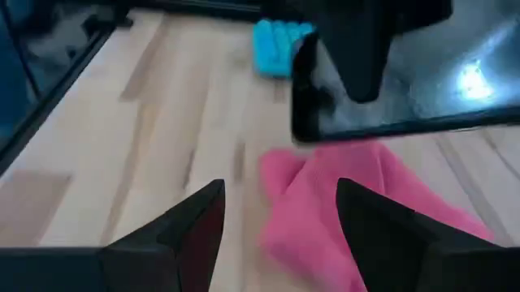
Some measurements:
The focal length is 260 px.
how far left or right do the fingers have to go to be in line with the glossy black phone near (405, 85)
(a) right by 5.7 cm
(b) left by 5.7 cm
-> (a)
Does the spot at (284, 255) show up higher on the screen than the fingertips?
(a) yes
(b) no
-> (b)
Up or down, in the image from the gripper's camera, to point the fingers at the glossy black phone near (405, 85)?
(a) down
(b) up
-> (b)
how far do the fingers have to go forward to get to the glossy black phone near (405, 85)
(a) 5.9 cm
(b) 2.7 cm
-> (b)
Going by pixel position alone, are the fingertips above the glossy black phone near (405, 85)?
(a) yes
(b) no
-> (b)
